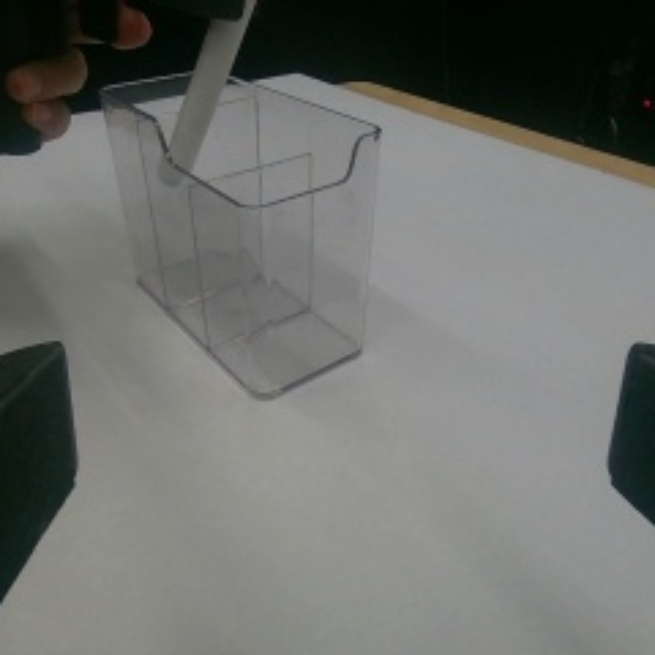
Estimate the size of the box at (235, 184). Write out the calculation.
True span ≈ 12.9 cm
Opposite edges: (220, 360), (244, 83)
Apparent span = √((244 − 220)² + (360 − 83)²) = 278 px
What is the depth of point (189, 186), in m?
0.220
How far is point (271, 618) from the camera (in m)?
0.172
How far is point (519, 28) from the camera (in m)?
1.859
